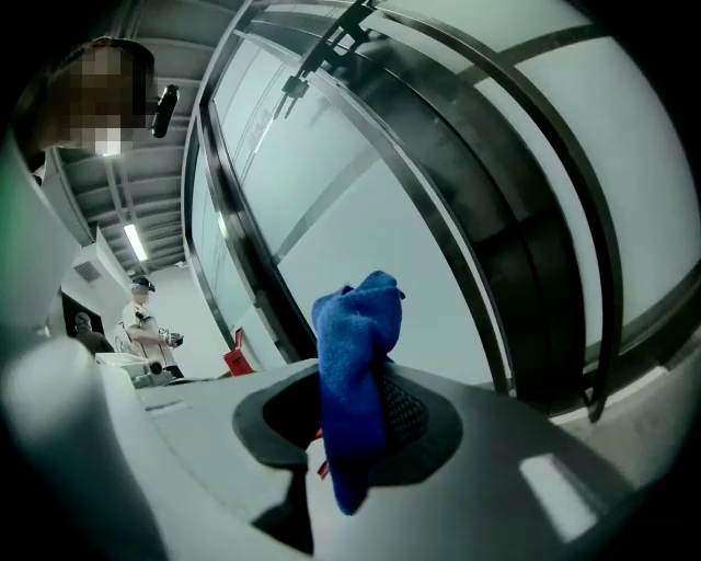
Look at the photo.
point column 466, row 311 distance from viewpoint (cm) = 30.3
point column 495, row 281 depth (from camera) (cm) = 25.4
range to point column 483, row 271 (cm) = 26.2
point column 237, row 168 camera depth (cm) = 63.3
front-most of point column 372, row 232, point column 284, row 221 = point column 372, row 232
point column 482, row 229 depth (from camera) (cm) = 24.5
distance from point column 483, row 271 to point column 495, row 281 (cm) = 3.1
